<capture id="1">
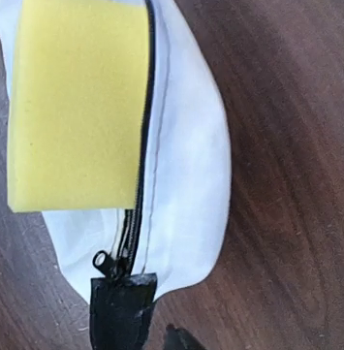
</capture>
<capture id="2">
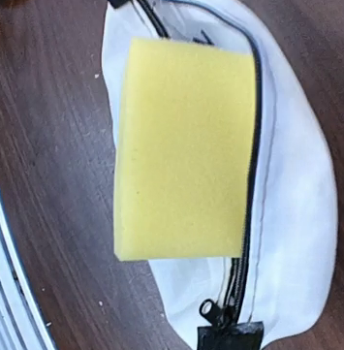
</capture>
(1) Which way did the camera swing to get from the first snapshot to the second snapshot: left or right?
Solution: left
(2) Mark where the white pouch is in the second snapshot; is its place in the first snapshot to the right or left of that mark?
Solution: left
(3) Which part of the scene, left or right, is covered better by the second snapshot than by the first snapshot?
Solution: left
